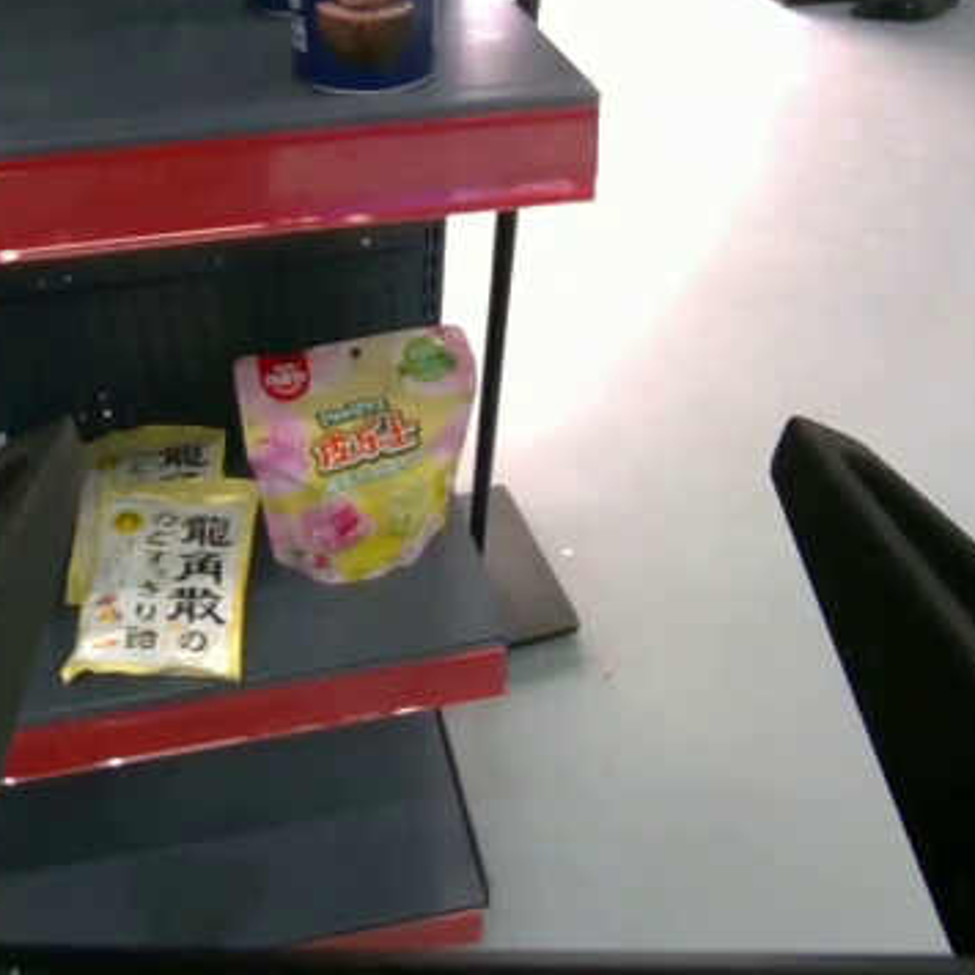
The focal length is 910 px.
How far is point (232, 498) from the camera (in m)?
0.783
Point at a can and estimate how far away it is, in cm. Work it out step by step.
Pixel: (385, 31)
Endpoints: (292, 39), (435, 39)
Size in pixels = 435 - 292 = 143 px
Real size ≈ 6.2 cm
Distance from the camera = focal length × real size / size in pixels = 910 × 6.2 / 143 = 39.5 cm
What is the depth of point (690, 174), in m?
2.303
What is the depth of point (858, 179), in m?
2.326
